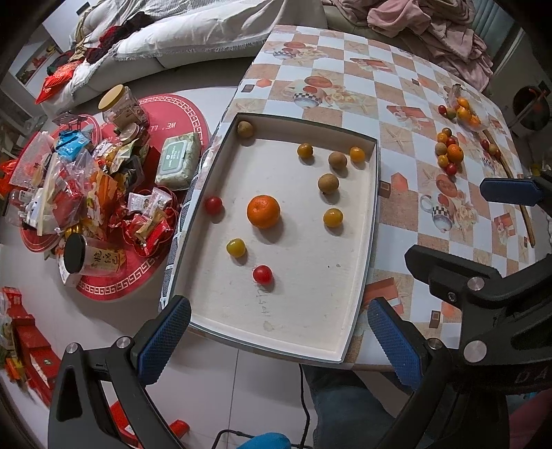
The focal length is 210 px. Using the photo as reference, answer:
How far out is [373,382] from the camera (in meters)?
0.709

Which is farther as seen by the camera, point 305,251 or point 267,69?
point 267,69

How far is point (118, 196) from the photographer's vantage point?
0.440m

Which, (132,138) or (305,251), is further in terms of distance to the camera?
(132,138)

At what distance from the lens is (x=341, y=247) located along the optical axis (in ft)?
0.829

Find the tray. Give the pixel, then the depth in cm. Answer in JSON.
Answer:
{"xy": [348, 287], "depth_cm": 24.2}

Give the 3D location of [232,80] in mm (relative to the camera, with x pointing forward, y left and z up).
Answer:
(1023, 277, 947)

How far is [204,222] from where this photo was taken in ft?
0.876

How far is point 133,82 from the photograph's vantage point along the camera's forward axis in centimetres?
111.4

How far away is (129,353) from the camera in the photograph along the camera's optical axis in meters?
0.060

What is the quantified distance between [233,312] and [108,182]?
1.469 feet

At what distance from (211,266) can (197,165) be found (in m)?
0.336

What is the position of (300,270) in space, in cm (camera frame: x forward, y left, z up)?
(24.7, -2.6, -4.1)

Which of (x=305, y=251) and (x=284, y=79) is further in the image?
(x=284, y=79)

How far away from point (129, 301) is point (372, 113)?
1152 mm

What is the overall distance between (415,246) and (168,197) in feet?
1.632

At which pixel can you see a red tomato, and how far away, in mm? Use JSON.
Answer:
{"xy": [262, 274], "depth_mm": 231}

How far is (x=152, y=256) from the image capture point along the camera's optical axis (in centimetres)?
45.2

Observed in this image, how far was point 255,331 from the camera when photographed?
0.235 m
